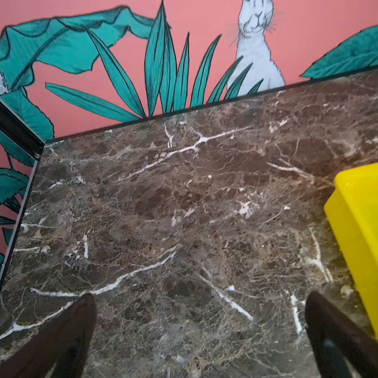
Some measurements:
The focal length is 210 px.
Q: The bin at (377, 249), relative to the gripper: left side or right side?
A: Right.
